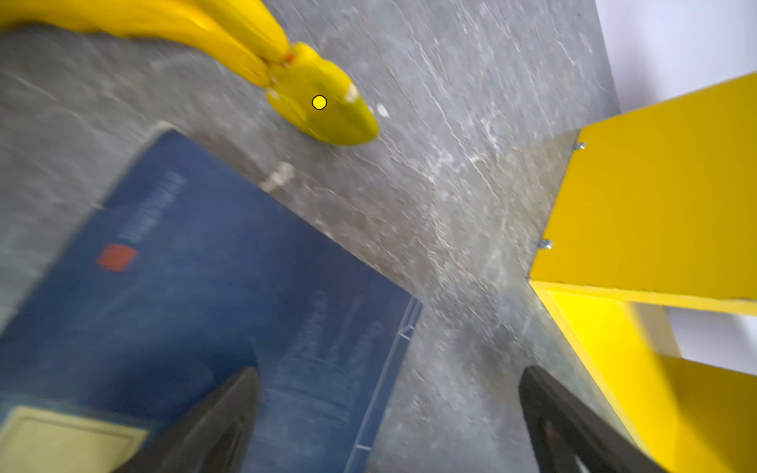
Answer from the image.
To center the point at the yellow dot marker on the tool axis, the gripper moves 0.022m left and 0.084m up.
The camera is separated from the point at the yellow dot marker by 0.098m.
